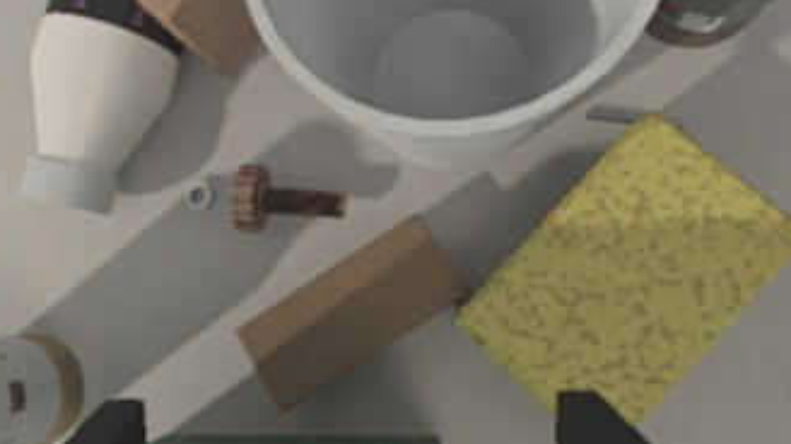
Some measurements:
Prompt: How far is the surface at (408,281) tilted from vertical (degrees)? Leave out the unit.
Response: 90

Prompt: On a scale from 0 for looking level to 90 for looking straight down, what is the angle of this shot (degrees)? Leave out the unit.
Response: 82

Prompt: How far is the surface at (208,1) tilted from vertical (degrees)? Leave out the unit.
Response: 0

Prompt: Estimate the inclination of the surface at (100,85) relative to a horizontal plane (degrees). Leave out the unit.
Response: 38

